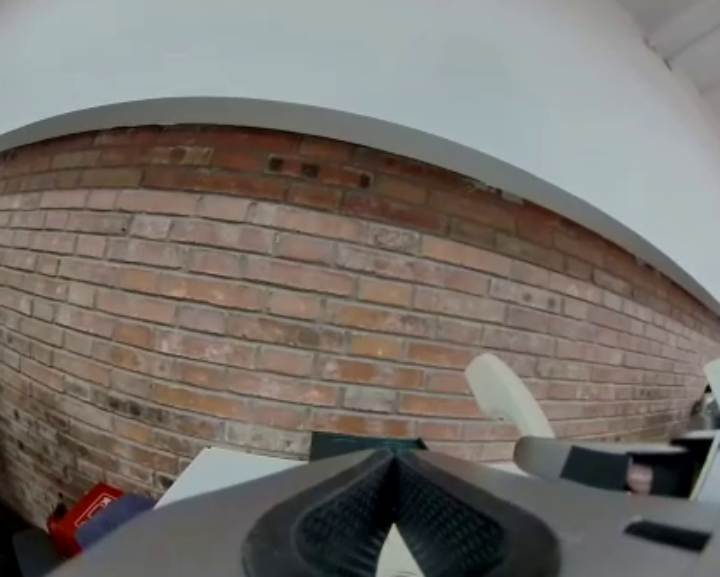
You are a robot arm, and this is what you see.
The distance between the lens and point (348, 376) is 53 cm.
By my estimate, point (244, 390) is 51 cm from the camera.
The distance from the camera to point (366, 380) is 53 cm.
From the lens, point (440, 158) is about 50 cm away.
In this photo, of point (532, 319) and point (397, 142), the more distant one is point (532, 319).
In this image, the depth of point (303, 501) is roughly 6 cm.
The actual distance between point (348, 376) and point (303, 501) is close to 49 cm.
